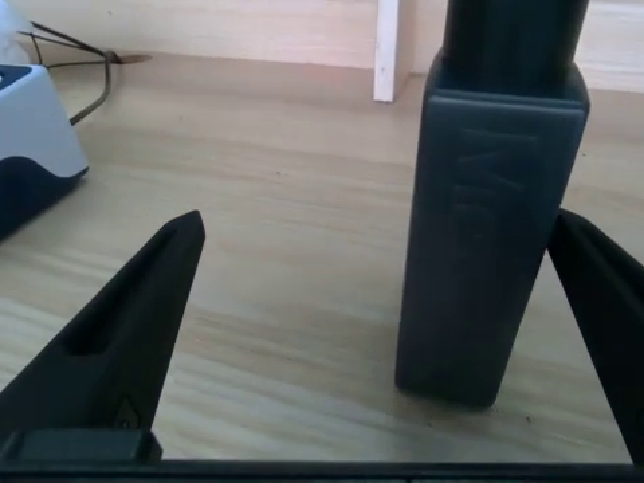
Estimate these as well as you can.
### Is the dark grey bottle at (491, 230) further away from the camera than the point at (211, 192)? (yes/no)
no

### How far away from the viewer does the point at (353, 379) sit?
The distance from the camera to the point at (353, 379) comes out to 6.1 inches.

### Find the real distance, not the image one, between the point at (32, 319) and the dark grey bottle at (491, 230).
The Euclidean distance from the point at (32, 319) to the dark grey bottle at (491, 230) measures 7.4 inches.

### which one is more distant the point at (564, 110) or the point at (451, 360)
Checking the point at (564, 110) against the point at (451, 360), the farther from the camera turns out to be the point at (451, 360).

### how much further back is the point at (204, 361) compared to the point at (54, 370)
The point at (204, 361) sits deeper in the scene than the point at (54, 370), by 3.6 inches.

